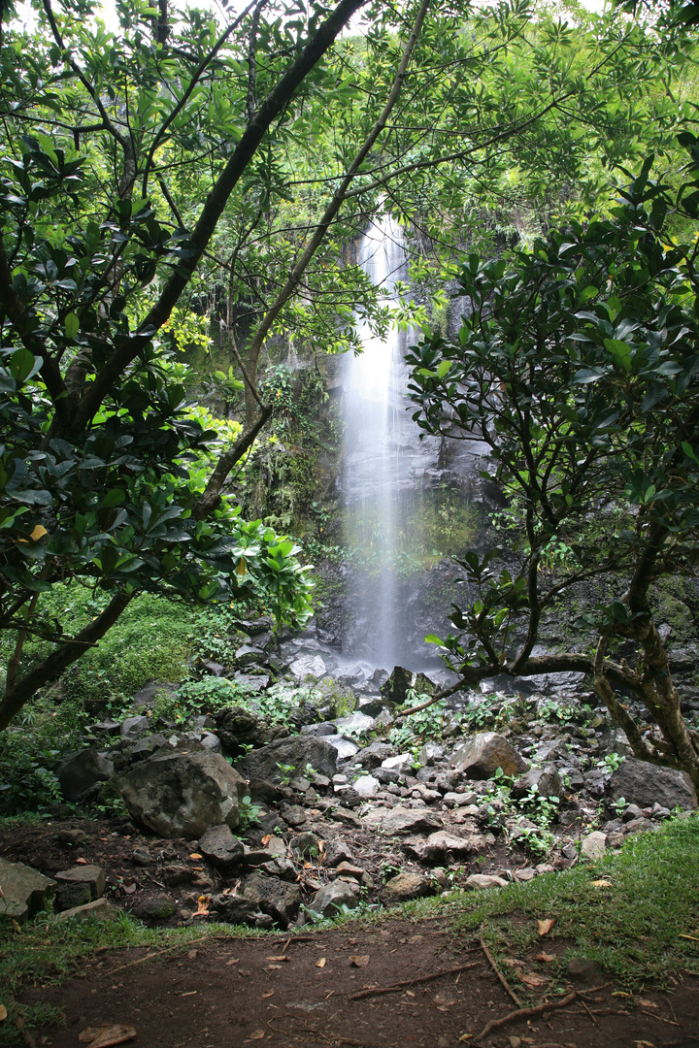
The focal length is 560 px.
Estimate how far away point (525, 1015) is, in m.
1.718
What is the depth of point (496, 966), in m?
1.904
